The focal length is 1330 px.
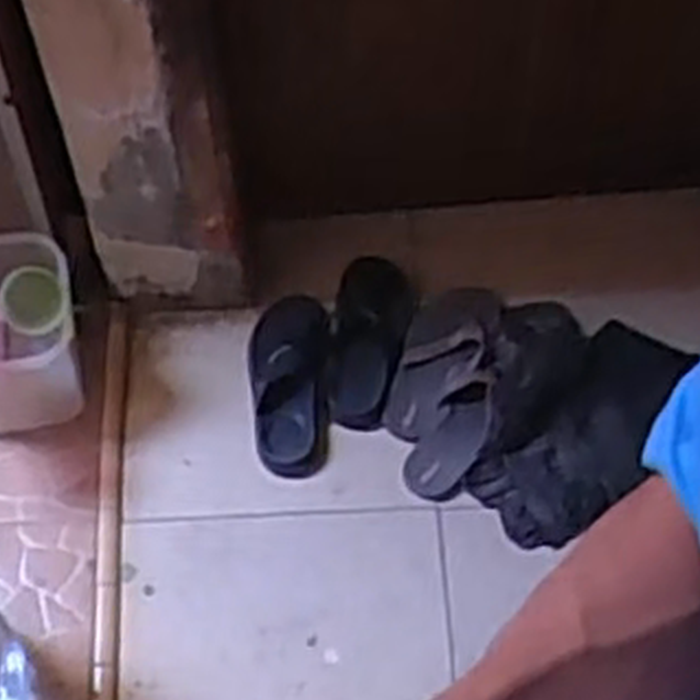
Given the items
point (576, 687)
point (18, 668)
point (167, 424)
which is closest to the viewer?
point (576, 687)

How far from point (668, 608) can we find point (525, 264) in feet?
4.549

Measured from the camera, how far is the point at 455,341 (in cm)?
172.3

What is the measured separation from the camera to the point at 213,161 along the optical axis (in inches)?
60.52

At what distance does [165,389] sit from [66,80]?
0.449 meters

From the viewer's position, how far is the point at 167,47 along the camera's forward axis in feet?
4.483

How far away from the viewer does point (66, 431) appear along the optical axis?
1665 mm

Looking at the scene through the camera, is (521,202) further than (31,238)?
Yes

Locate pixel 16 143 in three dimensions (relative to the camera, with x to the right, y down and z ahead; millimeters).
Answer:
(-370, -227, 1492)

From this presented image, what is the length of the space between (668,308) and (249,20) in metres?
0.717

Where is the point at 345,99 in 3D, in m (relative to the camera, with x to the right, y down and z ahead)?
(-0.006, -0.270, 1.483)

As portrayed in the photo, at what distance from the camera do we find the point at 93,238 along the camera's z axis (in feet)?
5.451

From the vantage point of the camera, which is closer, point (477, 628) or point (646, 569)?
point (646, 569)

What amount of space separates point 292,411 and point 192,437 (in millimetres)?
132

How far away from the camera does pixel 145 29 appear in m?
1.348

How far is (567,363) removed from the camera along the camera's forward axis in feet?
5.624

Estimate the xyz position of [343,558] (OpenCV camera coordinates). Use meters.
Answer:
(-0.008, 0.252, 1.590)

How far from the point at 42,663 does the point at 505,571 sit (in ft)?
1.837

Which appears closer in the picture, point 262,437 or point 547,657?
point 547,657

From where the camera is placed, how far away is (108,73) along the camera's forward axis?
4.617 ft

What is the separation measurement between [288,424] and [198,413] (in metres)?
0.119

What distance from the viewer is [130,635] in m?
1.529

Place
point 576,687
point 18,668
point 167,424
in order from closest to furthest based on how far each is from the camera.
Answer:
point 576,687, point 18,668, point 167,424
